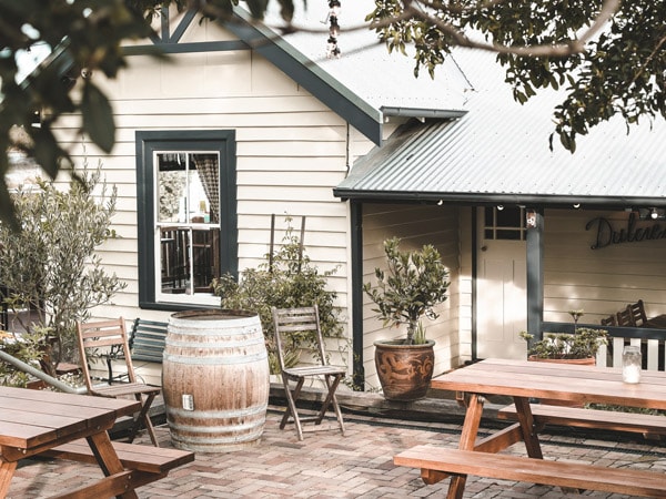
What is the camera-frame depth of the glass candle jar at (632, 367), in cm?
655.9
